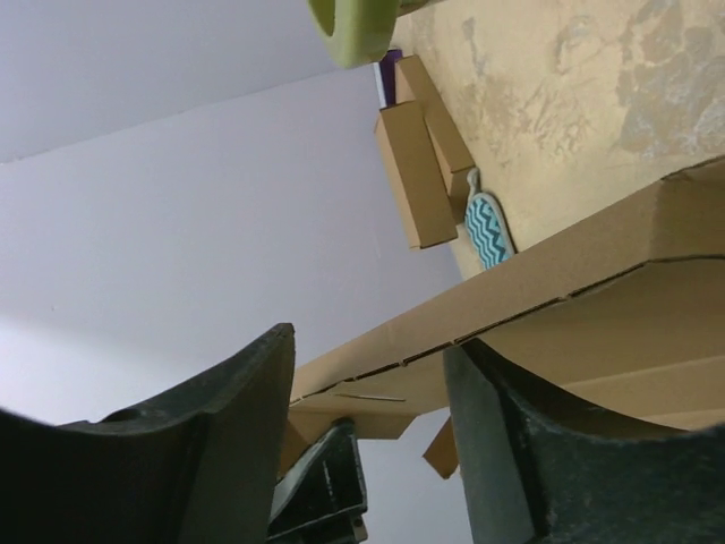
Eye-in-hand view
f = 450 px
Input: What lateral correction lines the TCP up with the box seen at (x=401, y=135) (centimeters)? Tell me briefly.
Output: 4cm to the right, more or less.
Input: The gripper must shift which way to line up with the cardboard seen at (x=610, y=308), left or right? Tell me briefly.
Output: Right, as far as I can tell.
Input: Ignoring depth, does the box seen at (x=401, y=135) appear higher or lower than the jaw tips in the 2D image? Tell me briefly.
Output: The box seen at (x=401, y=135) is higher in the 2D image.
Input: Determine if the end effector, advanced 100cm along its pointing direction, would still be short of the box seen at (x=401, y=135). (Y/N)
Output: N
